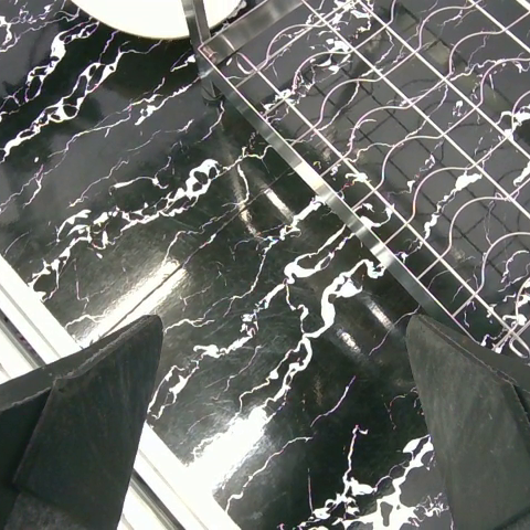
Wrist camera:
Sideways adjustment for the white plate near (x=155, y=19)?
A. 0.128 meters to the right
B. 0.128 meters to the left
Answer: B
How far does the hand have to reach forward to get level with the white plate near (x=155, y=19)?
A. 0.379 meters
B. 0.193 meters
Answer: A
